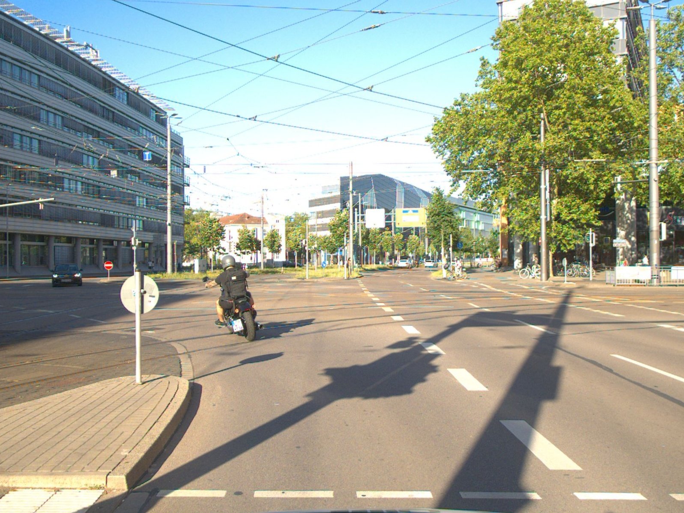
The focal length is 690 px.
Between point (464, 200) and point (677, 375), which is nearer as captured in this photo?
point (677, 375)

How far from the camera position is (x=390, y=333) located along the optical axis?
46.4 ft

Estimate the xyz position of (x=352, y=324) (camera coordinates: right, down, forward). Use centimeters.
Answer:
(23, 150, 1592)

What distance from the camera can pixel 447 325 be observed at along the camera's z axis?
15712mm

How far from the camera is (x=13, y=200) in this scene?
6851 cm

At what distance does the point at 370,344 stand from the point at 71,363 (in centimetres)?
498

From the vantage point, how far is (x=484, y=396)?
782cm

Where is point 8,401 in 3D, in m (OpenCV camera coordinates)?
(-3.59, 1.49, 7.48)

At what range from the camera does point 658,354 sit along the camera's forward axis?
11.0m

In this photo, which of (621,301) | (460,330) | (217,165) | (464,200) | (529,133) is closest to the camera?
(460,330)

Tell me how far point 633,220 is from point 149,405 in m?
79.6

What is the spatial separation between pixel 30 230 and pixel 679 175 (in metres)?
60.5

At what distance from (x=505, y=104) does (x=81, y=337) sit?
41.1 meters

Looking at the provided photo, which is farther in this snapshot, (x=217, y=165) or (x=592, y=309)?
(x=217, y=165)

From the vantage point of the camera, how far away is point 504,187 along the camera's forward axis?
173 feet

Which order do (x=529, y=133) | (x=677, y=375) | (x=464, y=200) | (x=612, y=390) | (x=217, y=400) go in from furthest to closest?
(x=464, y=200) > (x=529, y=133) > (x=677, y=375) > (x=612, y=390) > (x=217, y=400)

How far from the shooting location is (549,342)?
41.9 ft

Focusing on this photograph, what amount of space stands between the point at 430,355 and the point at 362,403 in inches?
141

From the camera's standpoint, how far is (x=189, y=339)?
44.3 ft

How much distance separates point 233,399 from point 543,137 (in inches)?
1814

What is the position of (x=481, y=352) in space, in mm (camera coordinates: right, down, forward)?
(2268, 1487, 11198)

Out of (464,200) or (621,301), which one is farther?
(464,200)

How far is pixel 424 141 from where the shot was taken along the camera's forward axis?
5949 centimetres
